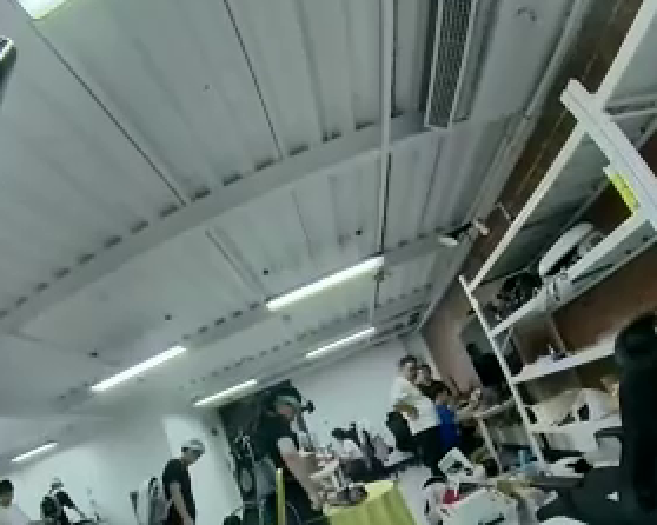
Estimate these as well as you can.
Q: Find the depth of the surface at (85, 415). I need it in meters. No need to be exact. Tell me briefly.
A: About 4.1m.
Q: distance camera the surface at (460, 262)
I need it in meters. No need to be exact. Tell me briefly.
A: About 4.5m from the camera.
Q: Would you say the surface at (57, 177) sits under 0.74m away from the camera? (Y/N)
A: N
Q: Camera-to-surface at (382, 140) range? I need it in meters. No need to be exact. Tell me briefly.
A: Around 2.4m.
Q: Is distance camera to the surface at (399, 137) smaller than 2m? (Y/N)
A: N
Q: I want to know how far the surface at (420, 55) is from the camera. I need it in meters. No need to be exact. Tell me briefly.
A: Close to 2.2m.
